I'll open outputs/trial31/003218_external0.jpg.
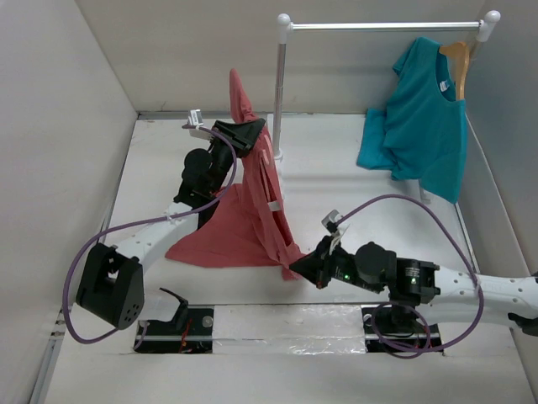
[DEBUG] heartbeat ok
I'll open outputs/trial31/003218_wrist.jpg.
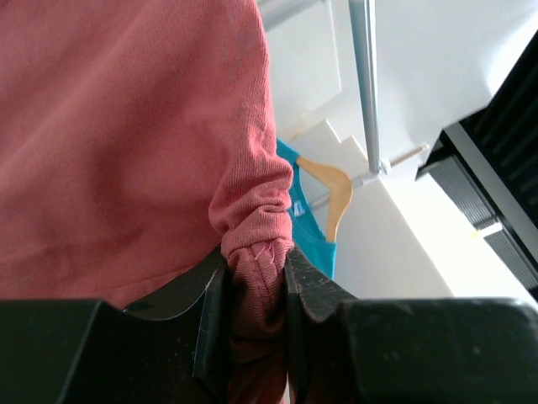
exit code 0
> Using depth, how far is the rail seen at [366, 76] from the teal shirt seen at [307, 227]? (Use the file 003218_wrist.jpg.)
352 mm
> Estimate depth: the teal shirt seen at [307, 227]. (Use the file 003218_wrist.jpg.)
Roughly 647 mm from the viewpoint.
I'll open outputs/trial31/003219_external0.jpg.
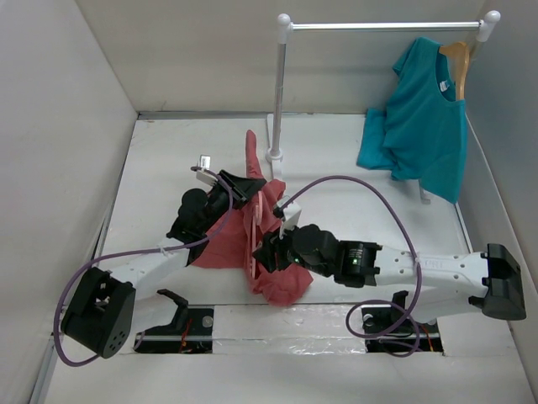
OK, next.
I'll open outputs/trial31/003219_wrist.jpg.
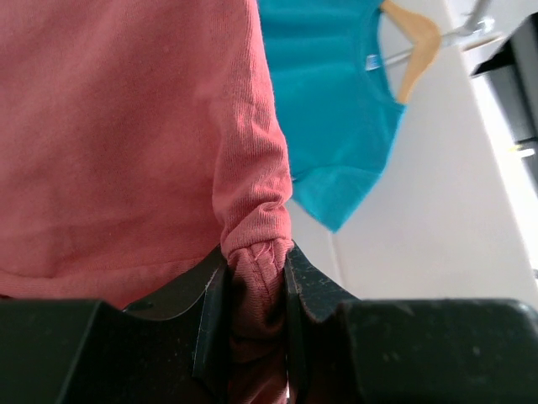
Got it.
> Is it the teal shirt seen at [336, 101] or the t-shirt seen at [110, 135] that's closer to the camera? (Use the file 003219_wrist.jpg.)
Looks like the t-shirt.
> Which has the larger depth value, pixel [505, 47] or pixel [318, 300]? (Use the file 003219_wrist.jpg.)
Pixel [505, 47], by depth.
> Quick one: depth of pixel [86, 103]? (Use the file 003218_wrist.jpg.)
Around 162 mm.
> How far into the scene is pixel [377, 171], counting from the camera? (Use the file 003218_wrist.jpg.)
That's 626 mm.
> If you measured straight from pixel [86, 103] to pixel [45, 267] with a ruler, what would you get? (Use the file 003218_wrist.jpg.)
The distance is about 90 mm.
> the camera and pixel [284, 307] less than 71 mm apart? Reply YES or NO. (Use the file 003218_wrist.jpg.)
NO
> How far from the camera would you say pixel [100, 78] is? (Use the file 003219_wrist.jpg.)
The depth is 169 mm.
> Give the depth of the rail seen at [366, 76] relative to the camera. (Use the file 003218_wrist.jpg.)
Somewhere near 345 mm.
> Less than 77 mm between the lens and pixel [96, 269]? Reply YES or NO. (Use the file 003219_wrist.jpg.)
NO
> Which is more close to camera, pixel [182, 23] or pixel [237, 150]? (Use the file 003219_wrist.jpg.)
Closer: pixel [237, 150]
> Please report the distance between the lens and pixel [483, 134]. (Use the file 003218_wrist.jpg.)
Maybe 3506 mm.
